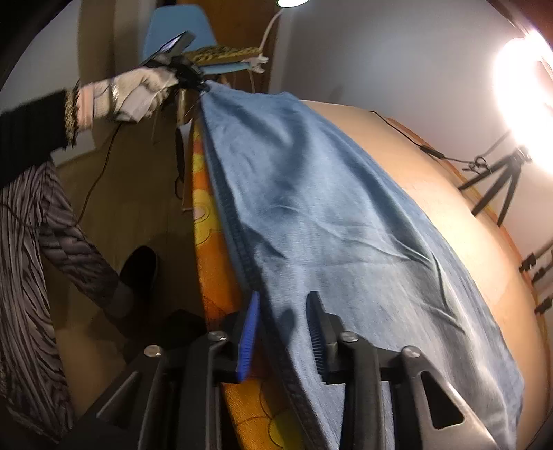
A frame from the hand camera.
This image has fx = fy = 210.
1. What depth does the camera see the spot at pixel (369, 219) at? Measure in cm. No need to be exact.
Maybe 19 cm.
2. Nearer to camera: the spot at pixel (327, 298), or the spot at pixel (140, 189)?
It's the spot at pixel (327, 298).
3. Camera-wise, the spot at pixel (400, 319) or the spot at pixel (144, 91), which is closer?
The spot at pixel (400, 319) is closest.
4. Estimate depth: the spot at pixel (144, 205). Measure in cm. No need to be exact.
The camera is 66 cm from the spot at pixel (144, 205).
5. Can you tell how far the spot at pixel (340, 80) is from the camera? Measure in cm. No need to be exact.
It's about 70 cm away.
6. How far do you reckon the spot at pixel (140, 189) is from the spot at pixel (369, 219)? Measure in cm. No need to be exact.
About 84 cm, straight-line.
